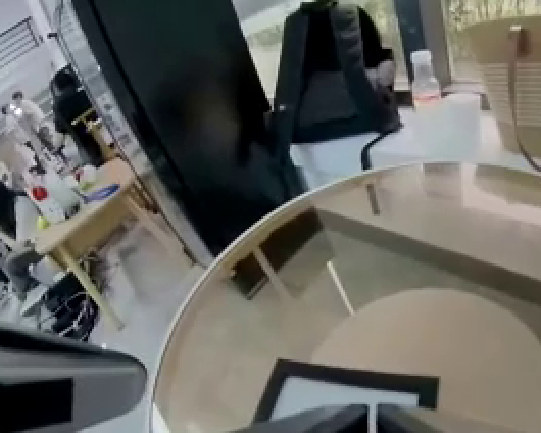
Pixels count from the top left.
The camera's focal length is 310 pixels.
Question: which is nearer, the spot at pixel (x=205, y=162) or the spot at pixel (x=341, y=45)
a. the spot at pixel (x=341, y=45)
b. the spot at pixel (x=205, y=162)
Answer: a

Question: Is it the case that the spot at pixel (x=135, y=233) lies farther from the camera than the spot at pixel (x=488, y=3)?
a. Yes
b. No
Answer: a

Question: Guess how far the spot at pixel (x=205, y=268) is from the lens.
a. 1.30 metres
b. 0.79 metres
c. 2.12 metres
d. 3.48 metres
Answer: a

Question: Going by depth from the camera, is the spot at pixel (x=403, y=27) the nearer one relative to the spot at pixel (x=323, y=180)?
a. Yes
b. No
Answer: a

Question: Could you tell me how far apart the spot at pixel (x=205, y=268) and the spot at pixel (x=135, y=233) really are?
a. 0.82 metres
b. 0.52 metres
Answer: a

